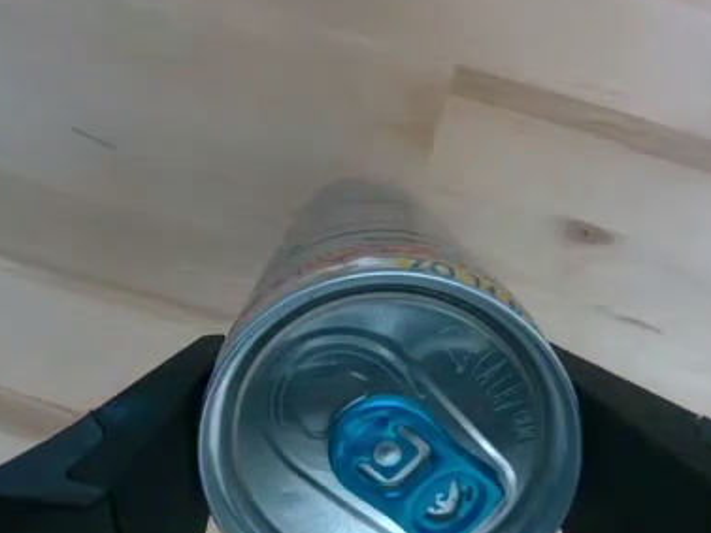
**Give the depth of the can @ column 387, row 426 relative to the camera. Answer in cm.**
I'd say 8.7 cm.

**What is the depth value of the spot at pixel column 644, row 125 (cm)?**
Somewhere near 24.2 cm.

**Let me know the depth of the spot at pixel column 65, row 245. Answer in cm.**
About 24.3 cm from the camera.

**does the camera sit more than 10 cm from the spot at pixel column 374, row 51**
Yep.

